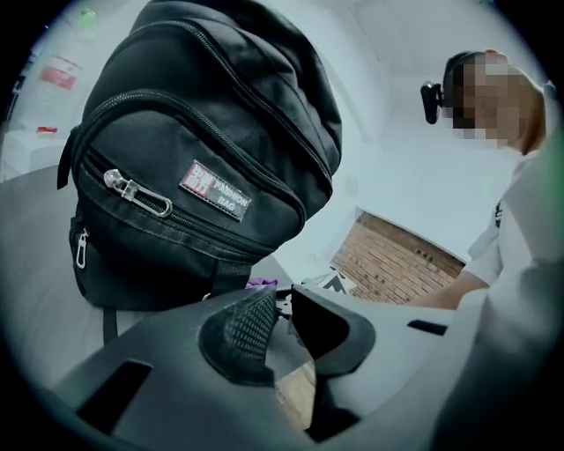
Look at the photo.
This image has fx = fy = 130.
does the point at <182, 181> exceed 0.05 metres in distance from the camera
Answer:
yes
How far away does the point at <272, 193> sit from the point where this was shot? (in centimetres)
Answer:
about 13.6 centimetres
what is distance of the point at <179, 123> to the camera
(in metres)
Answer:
about 0.062 metres
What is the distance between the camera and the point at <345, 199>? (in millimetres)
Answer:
about 1315 millimetres
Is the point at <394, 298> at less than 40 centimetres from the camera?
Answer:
no
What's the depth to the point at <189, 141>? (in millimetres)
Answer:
about 75 millimetres
